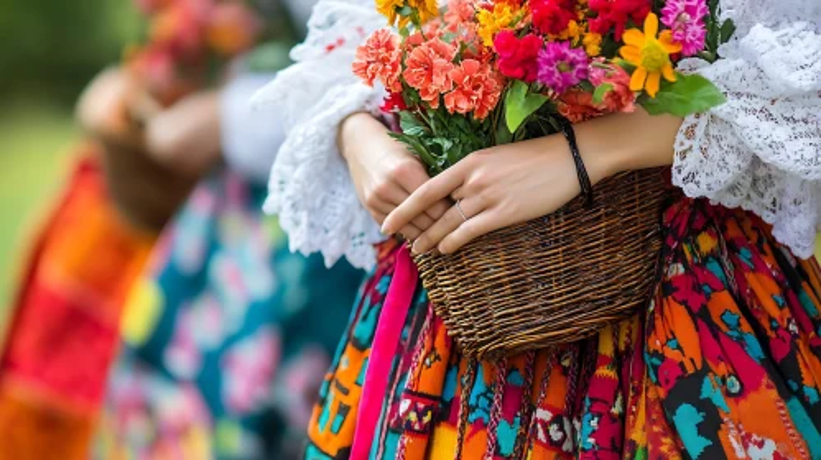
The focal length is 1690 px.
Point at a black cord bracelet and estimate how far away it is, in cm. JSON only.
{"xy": [578, 160], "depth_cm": 130.3}
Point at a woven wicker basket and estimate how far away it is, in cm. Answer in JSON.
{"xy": [553, 271], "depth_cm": 131.2}
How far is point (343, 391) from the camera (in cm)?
149.0
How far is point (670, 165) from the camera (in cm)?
134.9
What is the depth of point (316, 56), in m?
1.531
